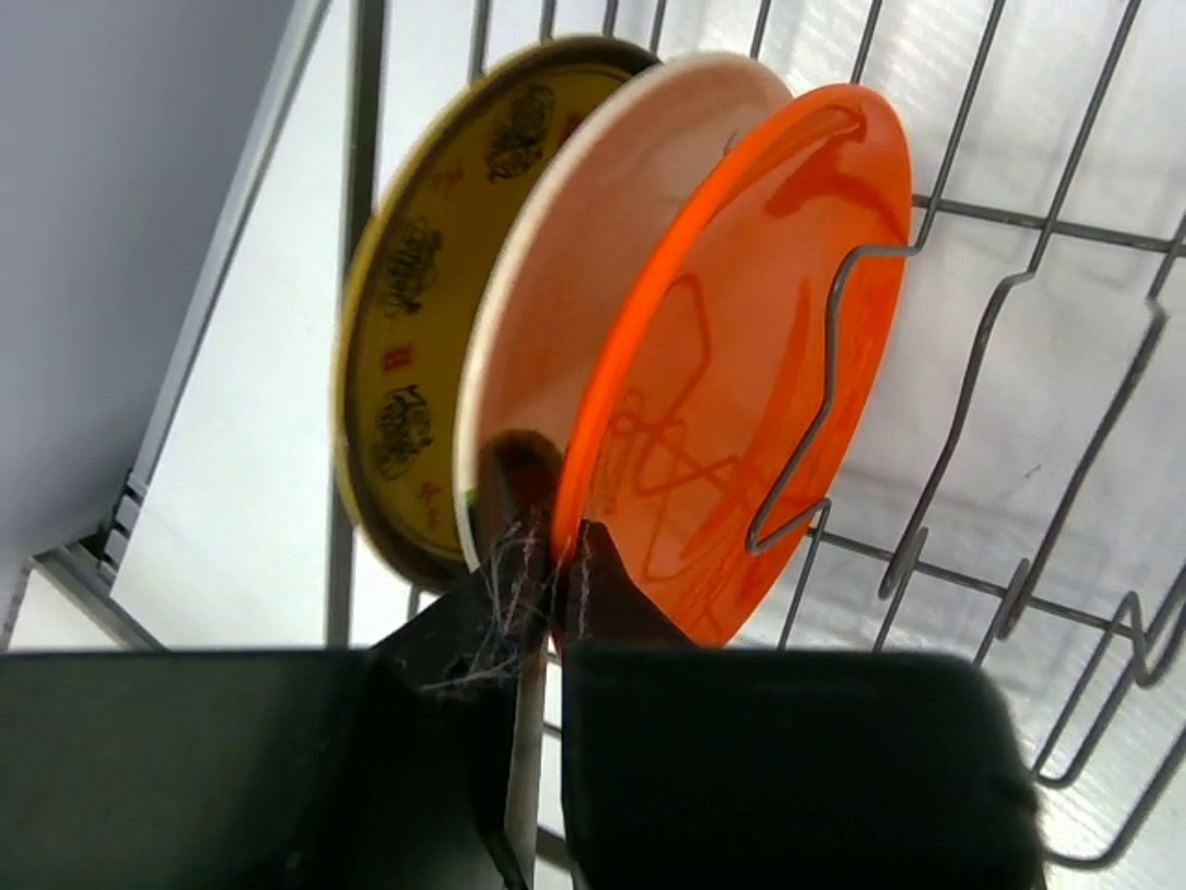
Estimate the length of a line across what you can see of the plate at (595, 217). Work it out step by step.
True size ≈ 10.5 cm
Edges: (454, 491), (716, 52)
Size in the image = √((716 - 454)² + (491 - 52)²) = 511 px
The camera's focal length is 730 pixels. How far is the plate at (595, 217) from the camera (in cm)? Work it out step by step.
Distance = focal length × true size / size in the image = 730 × 10.5 / 511 = 15.0 cm
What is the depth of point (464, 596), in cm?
9.9
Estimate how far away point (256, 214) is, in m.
0.32
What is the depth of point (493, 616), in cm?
9.2
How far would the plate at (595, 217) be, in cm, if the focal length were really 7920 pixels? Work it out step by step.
Distance = focal length × true size / size in the image = 7920 × 10.5 / 511 = 162.7 cm
